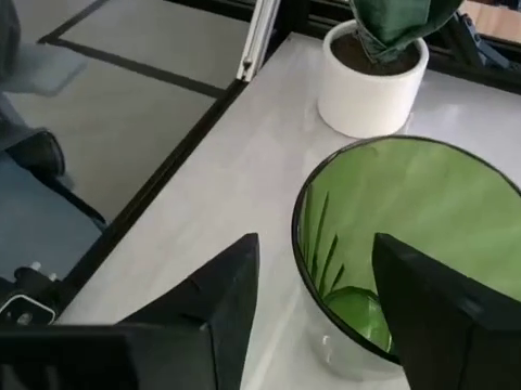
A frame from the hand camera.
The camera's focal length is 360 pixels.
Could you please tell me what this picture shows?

It shows a black gripper reaching toward a cup-like container with a green interior and a dark rim, with a white plant pot behind it on a pale surface.

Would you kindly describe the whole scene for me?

Two black gripper fingers reach in from the bottom of the view, around a round container with a green inside and a dark rim. Behind it, on the same pale surface, stands a white pot holding soil and dark green foliage. Off to the left, beyond the dark edge of the surface, there is a light floor with dark lines and some greyish-blue and black items.

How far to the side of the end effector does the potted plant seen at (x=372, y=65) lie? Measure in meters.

It comes to 0.06 m to the right.

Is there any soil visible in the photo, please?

Yes, there is dark soil visible.

